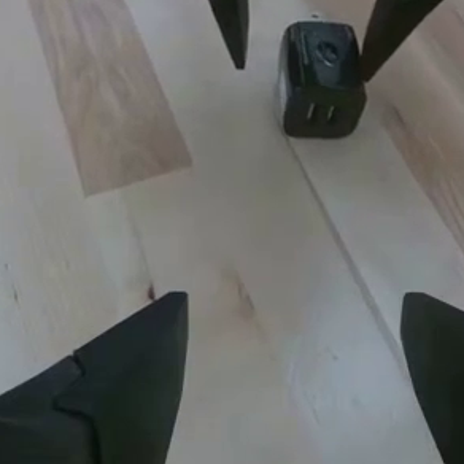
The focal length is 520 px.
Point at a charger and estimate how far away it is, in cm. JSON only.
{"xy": [318, 80], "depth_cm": 20.4}
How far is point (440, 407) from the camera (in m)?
0.089
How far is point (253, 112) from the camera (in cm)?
23.5
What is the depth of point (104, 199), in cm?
20.9
